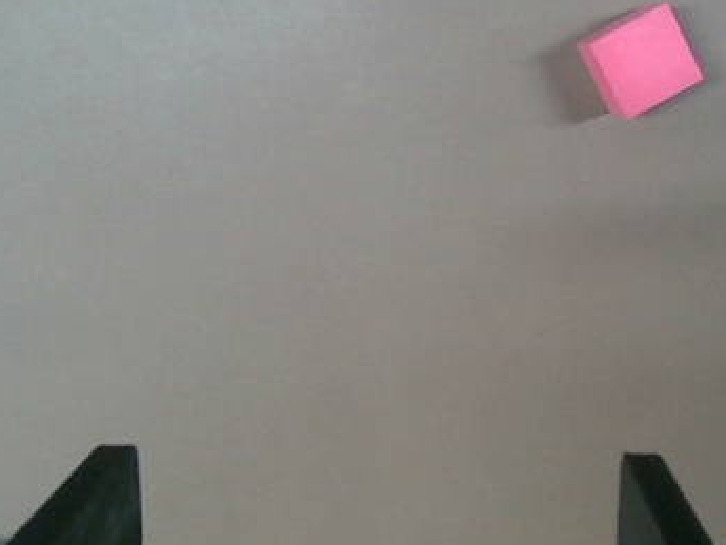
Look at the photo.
From where the picture was taken, point column 9, row 215 is about 0.679 meters away.
Point column 706, row 522 appears at a camera distance of 0.689 meters.
Point column 390, row 74 appears at a camera distance of 0.614 meters.
The distance from point column 706, row 522 to point column 333, row 354 is 0.346 meters.
From the look of it, point column 230, row 327 is 0.686 meters from the camera.
